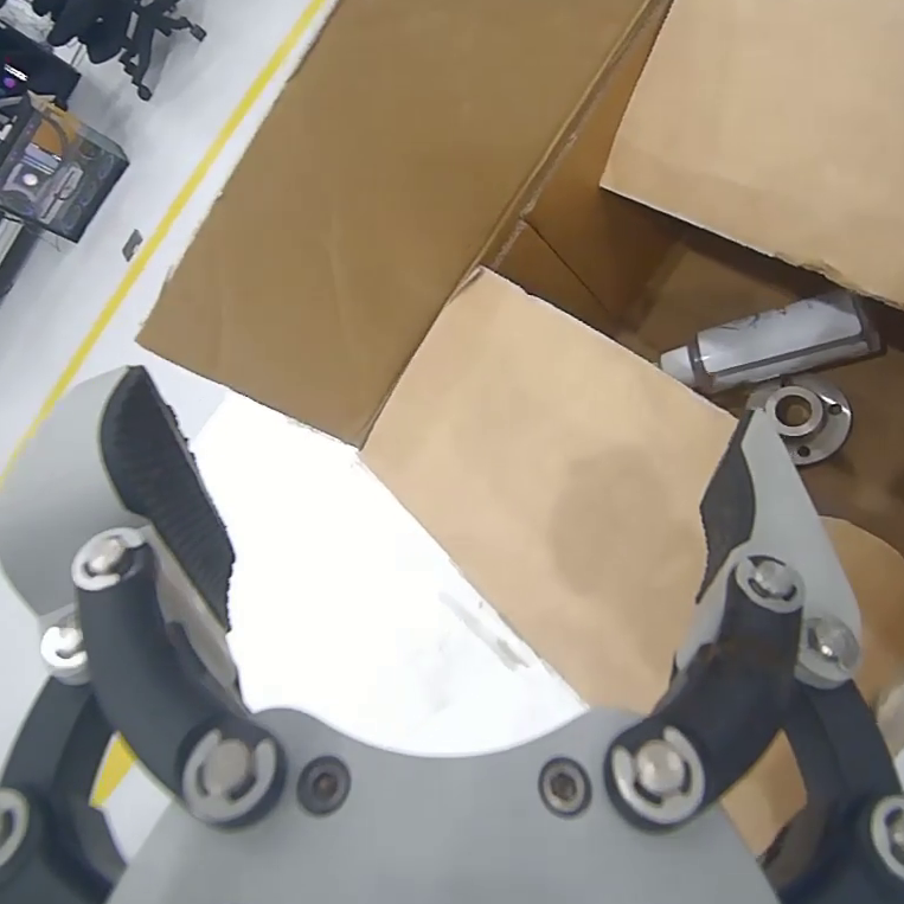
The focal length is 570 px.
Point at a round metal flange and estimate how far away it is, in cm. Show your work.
Pixel: (810, 414)
Opposite edges: (778, 381), (838, 450)
Span in the image = sqrt((838 - 778)**2 + (450 - 381)**2) = 91 px
Actual span ~ 5.0 cm
Distance from the camera = focal length * actual span / span in the image = 570 * 5.0 / 91 = 31.3 cm
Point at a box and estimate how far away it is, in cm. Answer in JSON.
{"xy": [552, 145], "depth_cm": 27.7}
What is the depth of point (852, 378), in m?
0.322
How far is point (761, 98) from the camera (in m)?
0.242
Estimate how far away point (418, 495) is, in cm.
27.8
